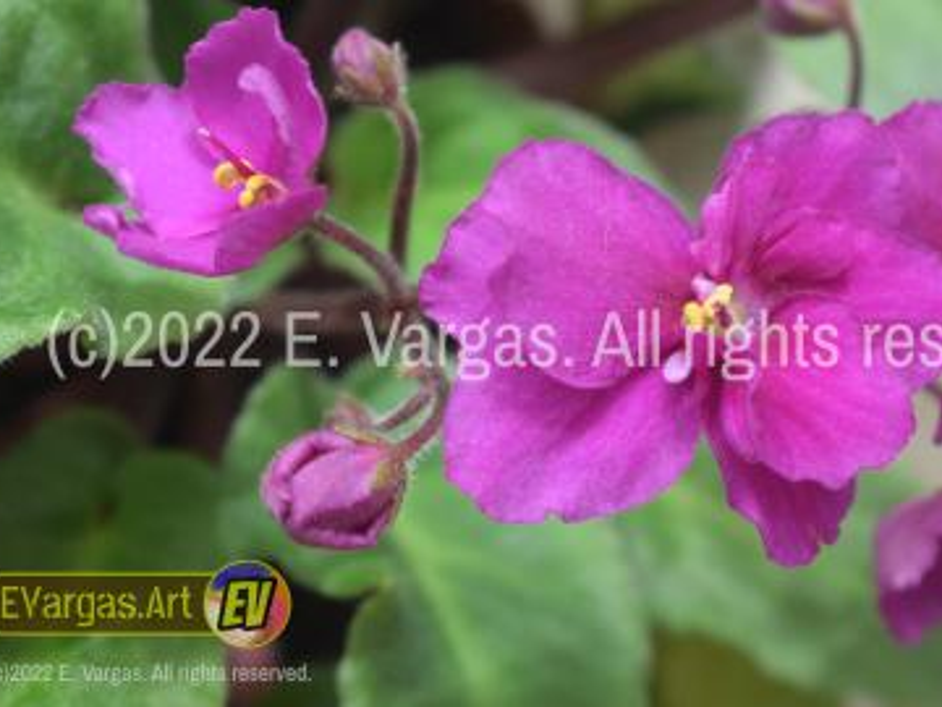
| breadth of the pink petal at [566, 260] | 2 centimetres |
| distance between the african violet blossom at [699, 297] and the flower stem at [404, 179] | 3 centimetres |
